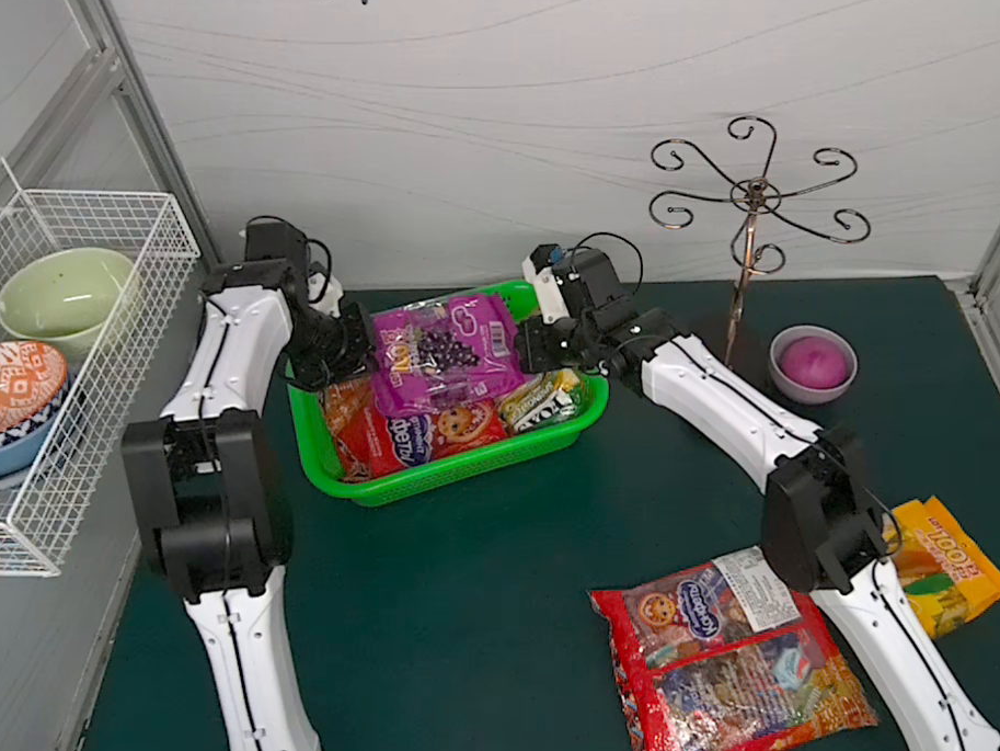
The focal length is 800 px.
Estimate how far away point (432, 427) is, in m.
1.019
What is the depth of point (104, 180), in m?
0.967
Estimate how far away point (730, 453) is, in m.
0.732
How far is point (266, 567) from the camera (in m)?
0.596
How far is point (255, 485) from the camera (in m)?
0.576
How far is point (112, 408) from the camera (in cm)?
67.8
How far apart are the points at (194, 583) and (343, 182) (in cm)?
68.5
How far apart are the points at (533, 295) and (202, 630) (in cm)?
49.6
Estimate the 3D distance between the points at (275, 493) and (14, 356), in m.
0.255
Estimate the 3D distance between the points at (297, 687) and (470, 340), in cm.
45.5
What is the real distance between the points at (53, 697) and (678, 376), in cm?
75.1
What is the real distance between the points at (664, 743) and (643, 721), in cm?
3.1
